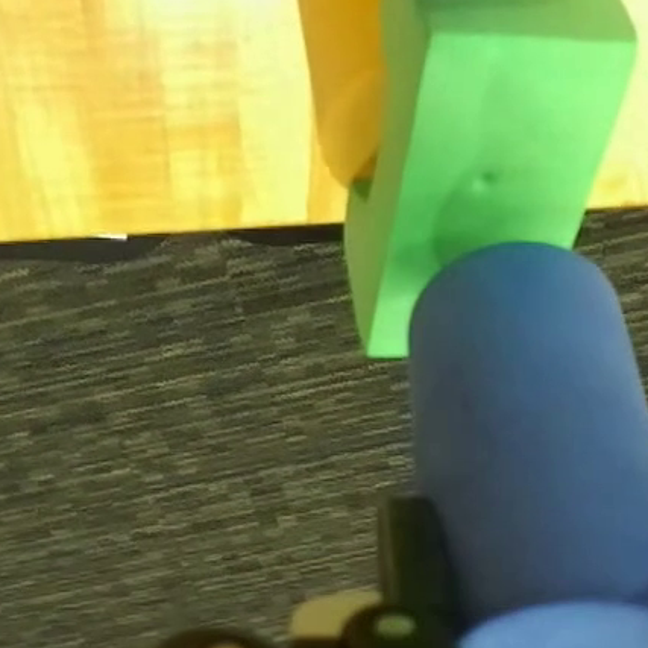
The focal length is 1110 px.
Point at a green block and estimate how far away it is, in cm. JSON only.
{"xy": [512, 41], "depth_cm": 17.9}
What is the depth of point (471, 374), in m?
0.18
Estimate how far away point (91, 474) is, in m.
2.40
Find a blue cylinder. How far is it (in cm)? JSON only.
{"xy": [539, 459], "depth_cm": 16.3}
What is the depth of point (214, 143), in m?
0.42
